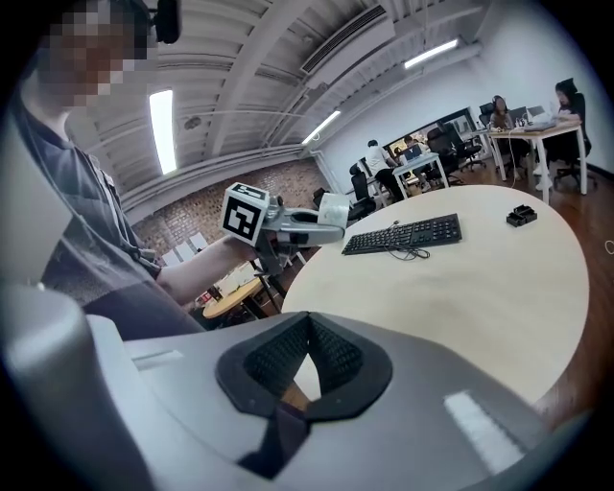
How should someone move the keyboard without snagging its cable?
Gather up the cable first, then lift the keyboard with both hands and keep it level.
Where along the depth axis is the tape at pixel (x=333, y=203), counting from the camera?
0.8 ft.
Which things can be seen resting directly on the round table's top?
A black keyboard with its cable and a small black object
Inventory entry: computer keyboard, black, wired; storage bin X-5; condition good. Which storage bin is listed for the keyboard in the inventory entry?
Bin X-5
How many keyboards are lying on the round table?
There is one keyboard on the round table.
